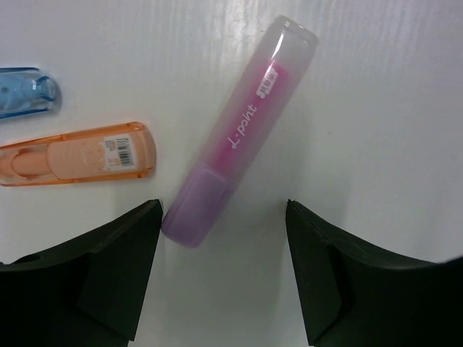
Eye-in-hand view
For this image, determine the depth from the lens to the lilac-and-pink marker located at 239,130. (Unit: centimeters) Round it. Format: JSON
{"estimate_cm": 13}
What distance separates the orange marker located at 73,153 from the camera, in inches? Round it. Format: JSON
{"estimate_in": 5}
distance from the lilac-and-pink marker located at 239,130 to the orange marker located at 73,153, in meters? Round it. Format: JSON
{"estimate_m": 0.08}
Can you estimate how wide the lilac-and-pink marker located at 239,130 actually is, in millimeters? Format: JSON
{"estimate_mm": 25}
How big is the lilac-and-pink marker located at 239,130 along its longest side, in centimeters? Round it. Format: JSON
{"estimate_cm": 12}
